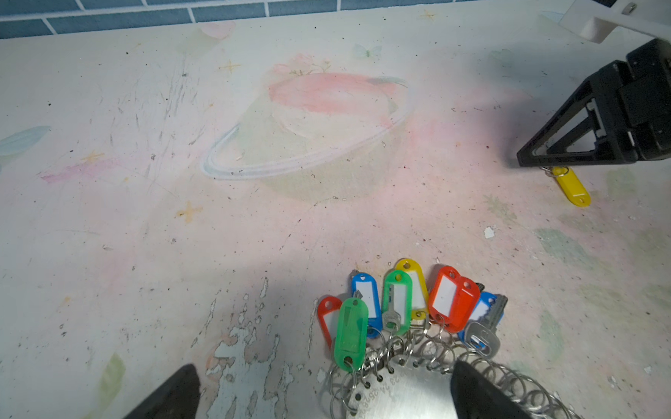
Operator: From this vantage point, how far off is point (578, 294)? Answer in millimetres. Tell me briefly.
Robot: Estimated at 224mm.
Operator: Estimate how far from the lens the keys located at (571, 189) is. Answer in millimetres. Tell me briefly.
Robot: Maybe 275mm.
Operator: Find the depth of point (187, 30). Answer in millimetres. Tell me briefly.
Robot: I'd estimate 399mm.
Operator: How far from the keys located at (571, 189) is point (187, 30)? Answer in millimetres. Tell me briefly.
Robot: Roughly 539mm.
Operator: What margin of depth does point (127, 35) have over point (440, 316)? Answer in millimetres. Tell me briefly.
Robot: Around 185mm, I think.
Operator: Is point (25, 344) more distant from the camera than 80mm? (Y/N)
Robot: Y
